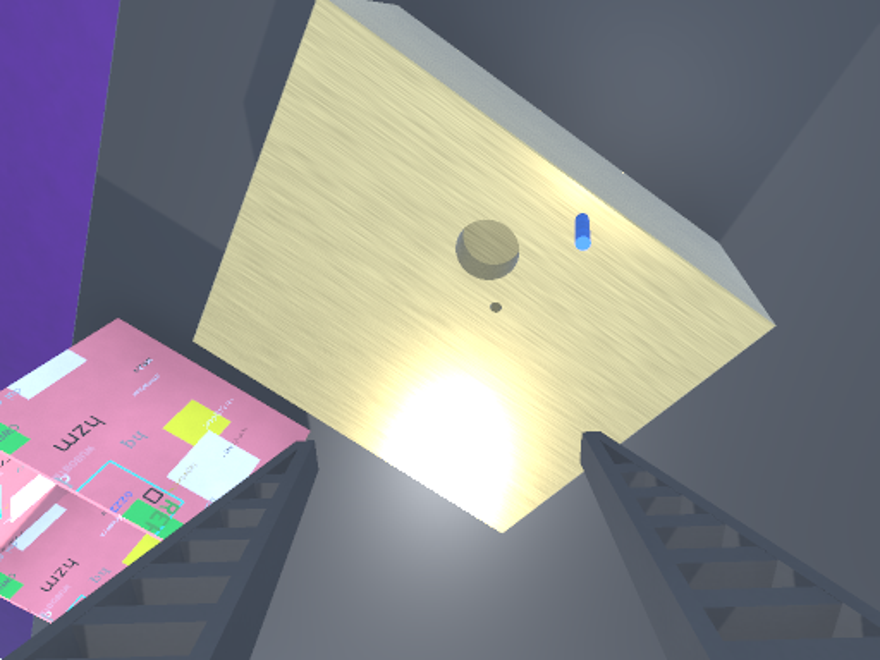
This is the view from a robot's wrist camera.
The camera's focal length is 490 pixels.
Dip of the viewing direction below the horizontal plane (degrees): 56 deg
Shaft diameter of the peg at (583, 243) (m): 0.004 m
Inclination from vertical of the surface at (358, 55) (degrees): 90 deg
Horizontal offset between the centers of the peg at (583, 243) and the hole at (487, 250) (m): 0.031 m
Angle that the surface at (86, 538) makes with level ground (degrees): 90 deg
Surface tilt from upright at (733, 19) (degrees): 90 deg
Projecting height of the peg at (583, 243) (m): 0.020 m
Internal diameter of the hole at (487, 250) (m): 0.021 m
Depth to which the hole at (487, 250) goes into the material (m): 0.013 m
